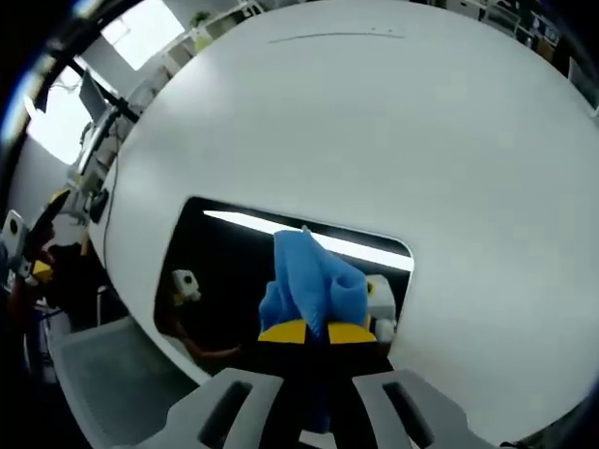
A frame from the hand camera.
Work out how far the large round table at [393, 119] is from the camera's viewpoint. I need it in cm. Answer in JSON.
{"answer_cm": 16.7}

Range to pixel [329, 193], in cm? Answer in JSON.
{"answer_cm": 16.0}

how far away is the bright blue crumpled cleaning cloth at [312, 283] from the large round table at [393, 119]
I need it in cm. Answer in JSON.
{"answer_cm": 17.1}

How far does pixel [406, 195] lie from the point of view of this shot, in cm? Answer in JSON.
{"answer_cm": 14.1}

How far away does pixel [165, 323] sit from the point where this was shot, in cm? Answer in JSON.
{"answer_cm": 16.6}

